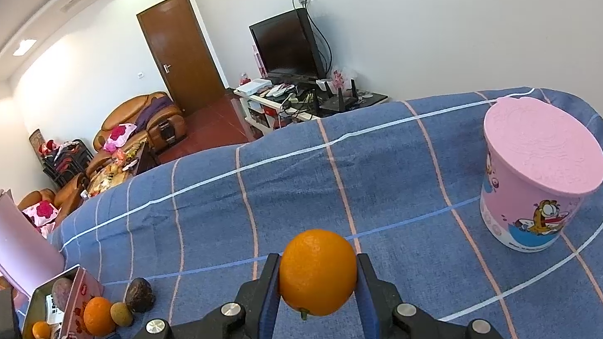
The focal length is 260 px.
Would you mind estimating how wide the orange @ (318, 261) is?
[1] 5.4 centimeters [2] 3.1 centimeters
[2] 3.1 centimeters
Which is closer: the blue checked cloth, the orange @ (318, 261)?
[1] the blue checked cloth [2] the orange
[2] the orange
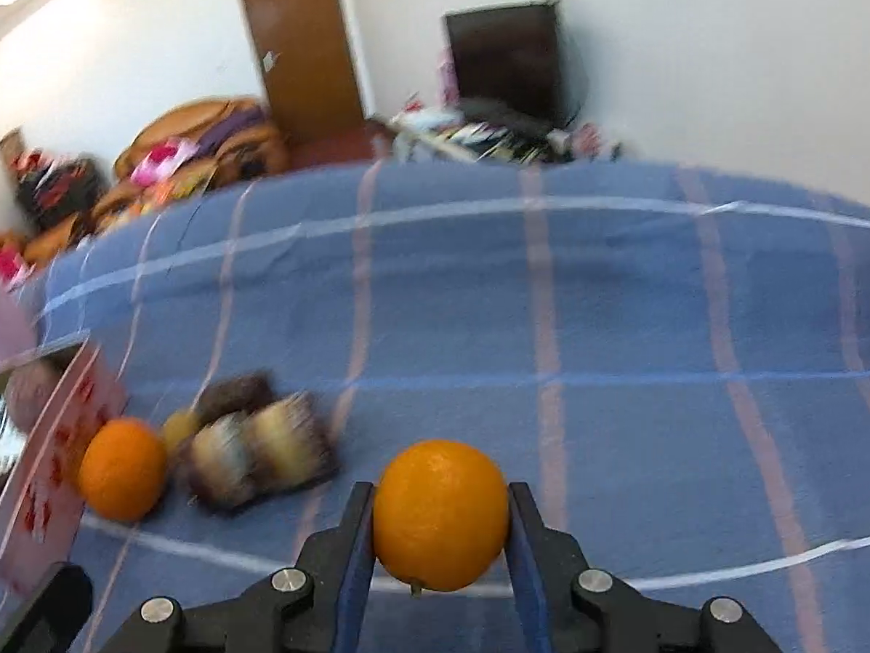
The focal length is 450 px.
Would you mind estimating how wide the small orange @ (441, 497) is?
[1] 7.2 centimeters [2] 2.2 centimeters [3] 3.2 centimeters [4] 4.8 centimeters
[3] 3.2 centimeters
